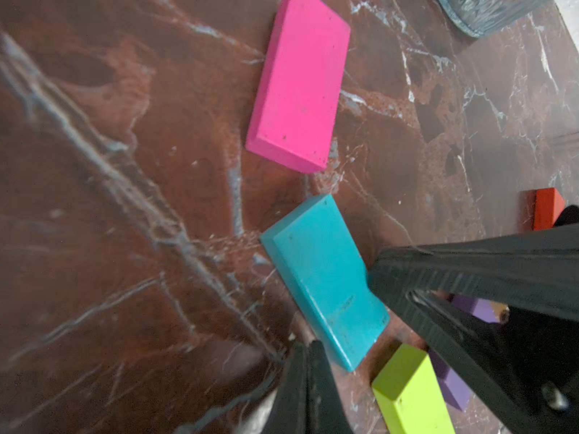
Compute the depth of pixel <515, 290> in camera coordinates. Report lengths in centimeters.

6.8 cm

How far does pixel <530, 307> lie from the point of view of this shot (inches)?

2.6 in

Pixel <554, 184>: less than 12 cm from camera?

no

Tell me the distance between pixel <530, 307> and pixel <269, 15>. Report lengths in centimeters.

13.4 cm

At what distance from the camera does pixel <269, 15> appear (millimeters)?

100 mm

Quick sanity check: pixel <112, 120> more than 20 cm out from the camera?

no

